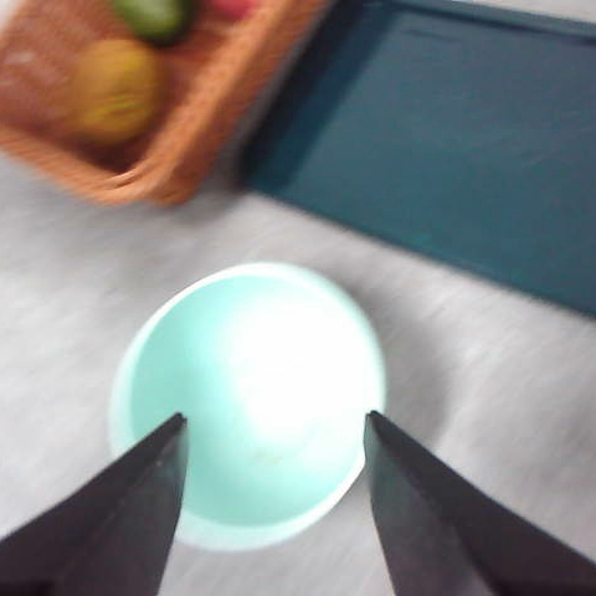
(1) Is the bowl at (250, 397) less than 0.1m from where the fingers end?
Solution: no
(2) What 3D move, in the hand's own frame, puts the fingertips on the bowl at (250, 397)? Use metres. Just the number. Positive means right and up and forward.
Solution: [-0.013, -0.085, 0.152]
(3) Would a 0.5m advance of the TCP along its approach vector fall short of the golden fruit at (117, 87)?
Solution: no
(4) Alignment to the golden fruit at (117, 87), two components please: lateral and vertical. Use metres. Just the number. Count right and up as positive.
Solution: [-0.098, 0.067]
